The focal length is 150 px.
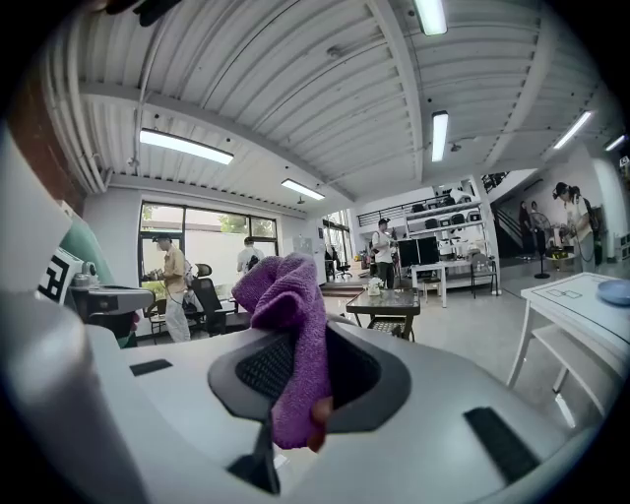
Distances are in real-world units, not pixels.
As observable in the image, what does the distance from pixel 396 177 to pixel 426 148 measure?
147.7 cm

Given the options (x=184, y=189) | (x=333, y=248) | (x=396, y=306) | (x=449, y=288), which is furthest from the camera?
(x=333, y=248)

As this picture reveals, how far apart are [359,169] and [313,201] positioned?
2008 mm

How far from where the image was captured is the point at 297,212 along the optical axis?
528.3 centimetres

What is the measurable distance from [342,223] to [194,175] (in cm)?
547.1

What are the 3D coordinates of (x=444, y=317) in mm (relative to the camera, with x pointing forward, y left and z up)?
(1759, -2006, -1065)

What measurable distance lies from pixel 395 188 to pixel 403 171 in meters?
0.715

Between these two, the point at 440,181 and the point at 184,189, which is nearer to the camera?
the point at 184,189

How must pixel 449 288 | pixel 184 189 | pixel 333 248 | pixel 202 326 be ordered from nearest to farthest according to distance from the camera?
1. pixel 202 326
2. pixel 184 189
3. pixel 449 288
4. pixel 333 248

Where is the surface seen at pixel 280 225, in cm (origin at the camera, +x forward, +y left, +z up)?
(477.4, 114.8, 75.5)

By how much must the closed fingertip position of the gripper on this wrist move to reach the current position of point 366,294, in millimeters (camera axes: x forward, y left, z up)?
(1485, -589, -465)

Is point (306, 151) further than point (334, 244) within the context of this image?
No

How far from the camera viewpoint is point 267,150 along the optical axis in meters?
1.912

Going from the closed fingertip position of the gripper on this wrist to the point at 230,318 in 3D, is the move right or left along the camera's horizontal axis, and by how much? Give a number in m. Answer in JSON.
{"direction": "left", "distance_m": 1.121}

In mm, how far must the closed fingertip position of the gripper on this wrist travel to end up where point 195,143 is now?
2289

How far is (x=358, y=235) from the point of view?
6406 millimetres

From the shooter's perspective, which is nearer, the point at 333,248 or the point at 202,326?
the point at 202,326

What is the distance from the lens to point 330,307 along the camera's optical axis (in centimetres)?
341.0

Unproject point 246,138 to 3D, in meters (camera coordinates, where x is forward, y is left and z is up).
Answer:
(1.622, 0.917, 1.482)

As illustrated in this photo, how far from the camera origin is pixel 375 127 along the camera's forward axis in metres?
1.827

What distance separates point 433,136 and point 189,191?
4504 millimetres

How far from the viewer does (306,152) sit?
7.700 feet

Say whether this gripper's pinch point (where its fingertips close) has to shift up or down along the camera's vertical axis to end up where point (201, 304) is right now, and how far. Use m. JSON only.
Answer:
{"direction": "down", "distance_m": 0.610}

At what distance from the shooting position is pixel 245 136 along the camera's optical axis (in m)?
1.608

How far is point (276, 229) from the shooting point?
4913 mm

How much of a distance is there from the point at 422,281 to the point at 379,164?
268.9 cm

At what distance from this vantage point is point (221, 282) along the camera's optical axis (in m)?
3.430
